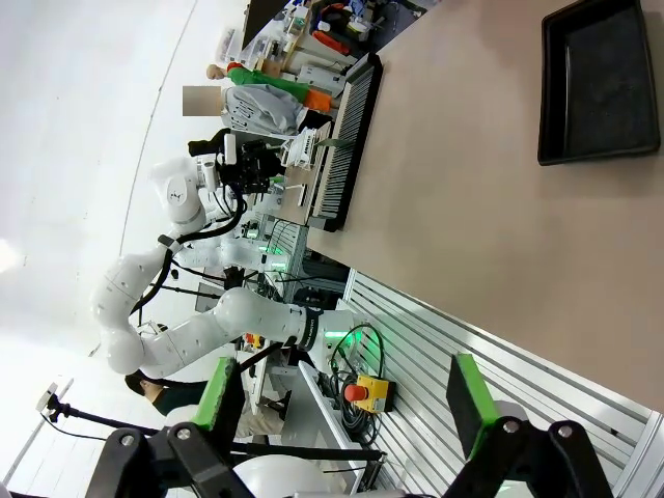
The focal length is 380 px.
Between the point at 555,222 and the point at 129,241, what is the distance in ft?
17.850

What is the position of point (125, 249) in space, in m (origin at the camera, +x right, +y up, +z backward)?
(-2.970, 0.113, -4.770)

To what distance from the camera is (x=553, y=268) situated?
316 millimetres

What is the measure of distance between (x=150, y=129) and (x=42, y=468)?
14.399 feet

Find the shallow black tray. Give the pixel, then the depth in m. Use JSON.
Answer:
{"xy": [599, 84], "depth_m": 0.269}

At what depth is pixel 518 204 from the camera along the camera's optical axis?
38.0cm

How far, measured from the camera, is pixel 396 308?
0.886 meters

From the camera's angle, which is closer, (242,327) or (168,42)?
(242,327)

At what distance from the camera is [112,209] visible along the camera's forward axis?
4.636 meters

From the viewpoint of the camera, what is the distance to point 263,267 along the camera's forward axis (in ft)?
7.005

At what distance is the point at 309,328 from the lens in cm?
103.6

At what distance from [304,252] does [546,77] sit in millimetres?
1883

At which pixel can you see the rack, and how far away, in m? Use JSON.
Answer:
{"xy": [347, 135], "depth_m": 0.978}

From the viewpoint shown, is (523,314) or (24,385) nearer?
(523,314)

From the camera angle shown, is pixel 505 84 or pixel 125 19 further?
pixel 125 19

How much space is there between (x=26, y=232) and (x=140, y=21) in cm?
346.9

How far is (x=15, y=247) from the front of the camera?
4056 millimetres

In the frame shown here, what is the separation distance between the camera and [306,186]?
213.8 cm

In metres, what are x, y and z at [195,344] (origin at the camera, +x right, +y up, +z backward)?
(-0.364, -0.232, -0.926)
